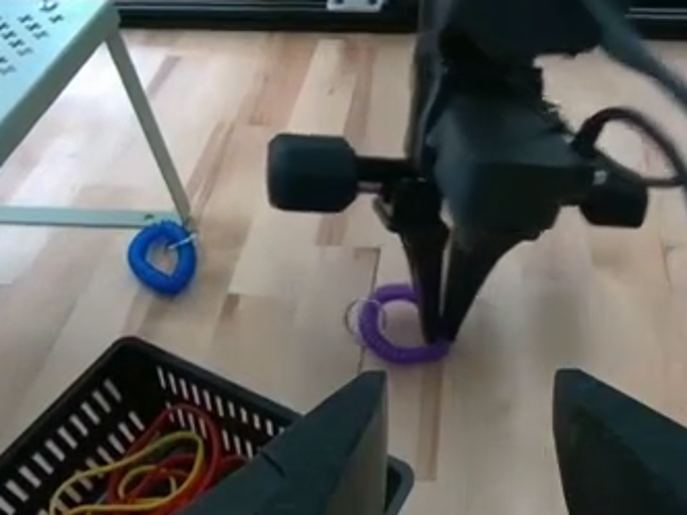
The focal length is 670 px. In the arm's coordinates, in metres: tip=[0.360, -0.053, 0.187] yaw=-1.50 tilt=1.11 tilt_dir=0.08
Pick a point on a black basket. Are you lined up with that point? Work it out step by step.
Black basket: at (141, 381)
Spot straight below the gripper: below the picture
Offset right in the picture ≈ -0.142 m
Offset up in the picture ≈ 0.119 m
Picture right, in the arm's axes = (cos(yaw), sin(yaw)) = (cos(-1.50), sin(-1.50)) = (0.071, -0.997)
Picture up, in the arm's axes = (-sin(yaw), cos(yaw)) = (0.997, 0.071)
Move = offset right × picture right + offset up × picture up = -0.142 × (0.071, -0.997) + 0.119 × (0.997, 0.071) = (0.109, 0.150) m
Target = tip + move = (0.360, -0.053) + (0.109, 0.150) = (0.469, 0.097) m
Length of the move = √(0.109² + 0.150²) = 0.185 m
Lined up (within 0.02 m)? 0.185 ≥ 0.02, so no
